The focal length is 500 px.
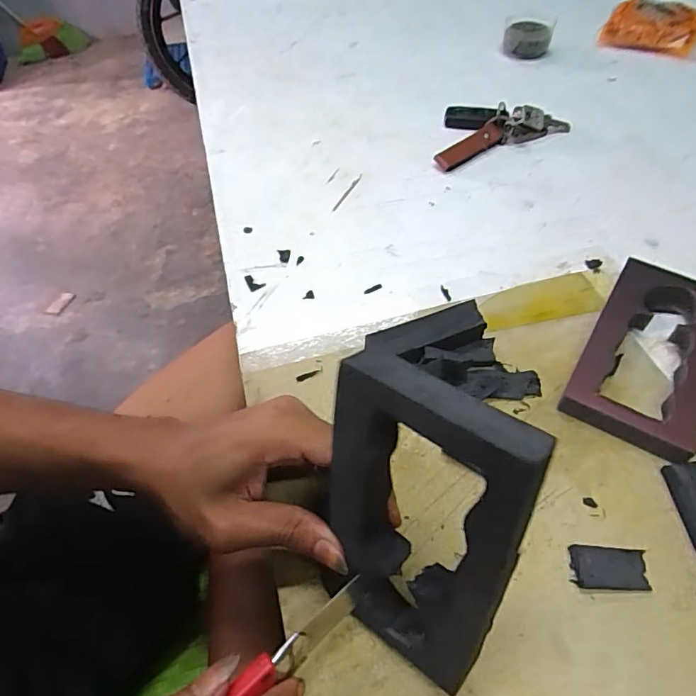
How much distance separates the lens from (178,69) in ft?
6.947

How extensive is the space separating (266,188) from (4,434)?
34.4 centimetres

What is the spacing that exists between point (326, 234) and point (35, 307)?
4.269ft

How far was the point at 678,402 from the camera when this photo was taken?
0.309 meters

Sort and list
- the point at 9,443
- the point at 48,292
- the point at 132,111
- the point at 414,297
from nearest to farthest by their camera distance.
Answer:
the point at 9,443
the point at 414,297
the point at 48,292
the point at 132,111

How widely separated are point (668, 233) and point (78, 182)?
198.5 centimetres

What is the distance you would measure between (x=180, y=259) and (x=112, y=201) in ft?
1.498

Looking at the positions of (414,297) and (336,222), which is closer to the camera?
(414,297)

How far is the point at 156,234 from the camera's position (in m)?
1.638

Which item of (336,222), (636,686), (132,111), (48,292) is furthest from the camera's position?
(132,111)

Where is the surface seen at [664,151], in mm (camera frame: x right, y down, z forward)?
(321, -199, 508)

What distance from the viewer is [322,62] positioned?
0.705 meters

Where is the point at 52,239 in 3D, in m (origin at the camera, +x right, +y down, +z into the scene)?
(-1.010, -0.370, 1.714)

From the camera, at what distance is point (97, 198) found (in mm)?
1810

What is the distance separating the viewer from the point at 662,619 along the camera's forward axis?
0.844ft

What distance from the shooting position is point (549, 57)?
0.629 metres

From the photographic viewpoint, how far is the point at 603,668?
0.806 ft

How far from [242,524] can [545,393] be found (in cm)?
21.8

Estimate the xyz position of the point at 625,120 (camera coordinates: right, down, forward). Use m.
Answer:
(0.301, -0.247, 0.543)

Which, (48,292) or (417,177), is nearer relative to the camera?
(417,177)

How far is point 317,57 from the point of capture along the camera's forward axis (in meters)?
0.714

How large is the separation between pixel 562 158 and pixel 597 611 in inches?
16.66

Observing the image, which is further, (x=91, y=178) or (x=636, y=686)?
(x=91, y=178)
